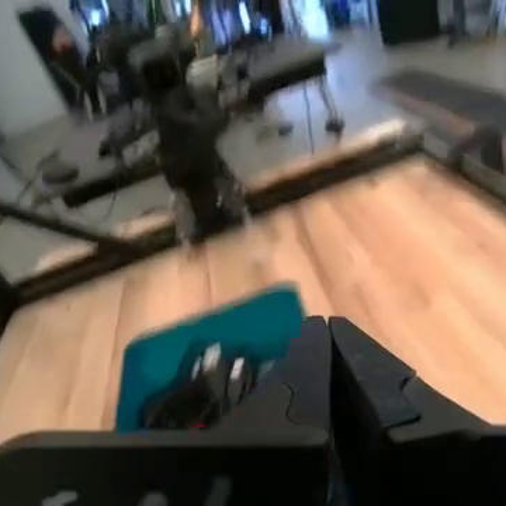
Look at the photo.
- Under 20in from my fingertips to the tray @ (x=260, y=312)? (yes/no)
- yes
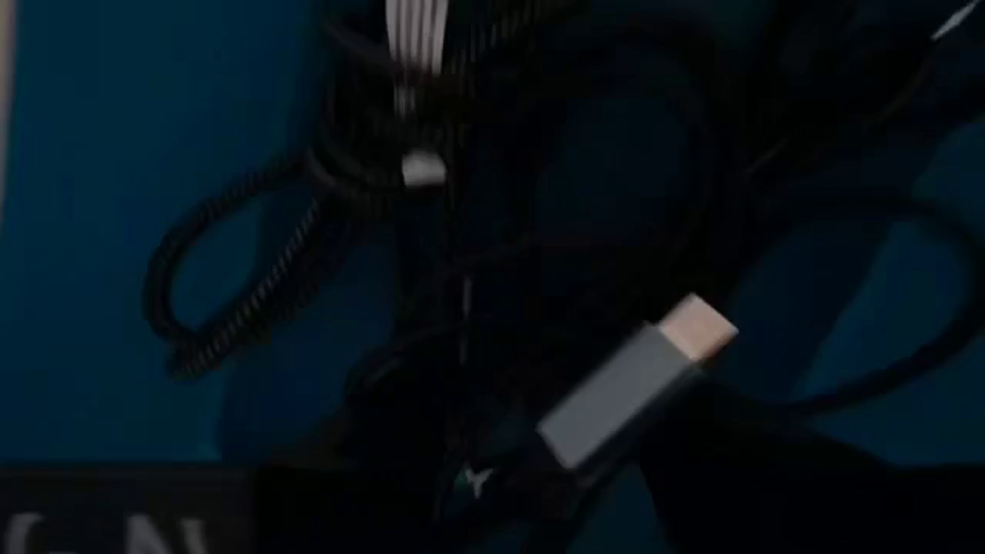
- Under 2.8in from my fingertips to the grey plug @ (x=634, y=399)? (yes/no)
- yes
